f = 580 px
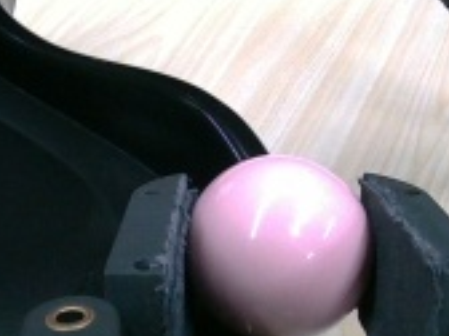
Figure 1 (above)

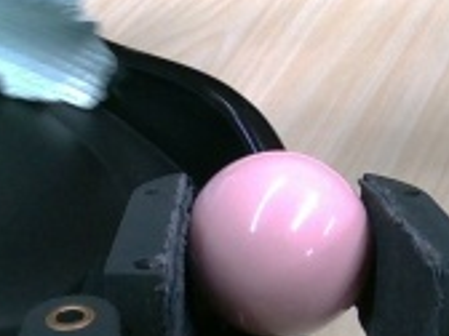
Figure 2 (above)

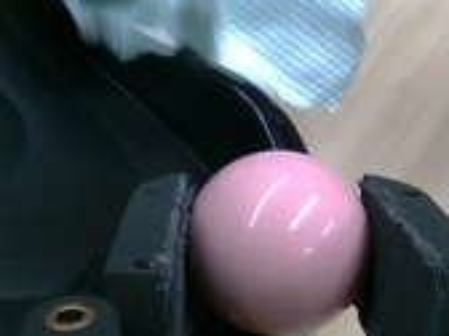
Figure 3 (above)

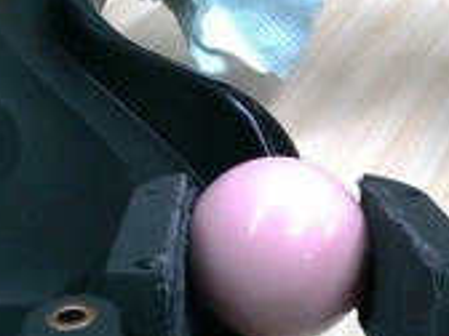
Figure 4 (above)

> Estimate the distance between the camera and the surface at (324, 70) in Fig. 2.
It's about 346 mm away.
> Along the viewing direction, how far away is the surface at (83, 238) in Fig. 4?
Roughly 141 mm.
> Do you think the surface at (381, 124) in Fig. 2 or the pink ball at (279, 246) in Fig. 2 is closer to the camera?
It's the pink ball at (279, 246) in Fig. 2.
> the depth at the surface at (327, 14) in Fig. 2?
Maybe 386 mm.
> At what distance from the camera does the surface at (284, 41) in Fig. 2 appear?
Roughly 364 mm.
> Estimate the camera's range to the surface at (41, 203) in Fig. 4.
149 mm or so.
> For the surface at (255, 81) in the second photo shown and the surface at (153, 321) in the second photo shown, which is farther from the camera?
I think the surface at (255, 81) in the second photo shown.
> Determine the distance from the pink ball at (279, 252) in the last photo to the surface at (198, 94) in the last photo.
About 90 mm apart.
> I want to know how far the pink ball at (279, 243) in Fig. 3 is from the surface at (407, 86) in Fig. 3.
It comes to 278 mm.
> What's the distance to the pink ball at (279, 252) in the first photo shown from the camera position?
About 87 mm from the camera.
